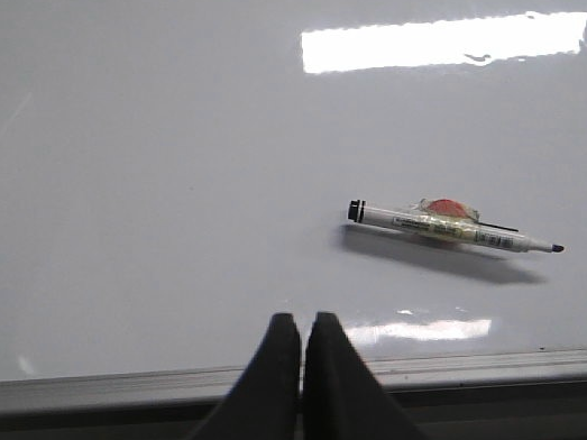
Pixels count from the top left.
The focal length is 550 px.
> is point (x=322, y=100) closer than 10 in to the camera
no
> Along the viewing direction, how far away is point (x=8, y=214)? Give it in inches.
15 in
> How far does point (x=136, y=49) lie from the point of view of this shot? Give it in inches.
16 in
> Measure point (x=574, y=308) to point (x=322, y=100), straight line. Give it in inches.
9 in
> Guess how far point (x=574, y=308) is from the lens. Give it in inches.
14 in
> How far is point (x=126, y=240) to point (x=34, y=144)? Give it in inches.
4 in
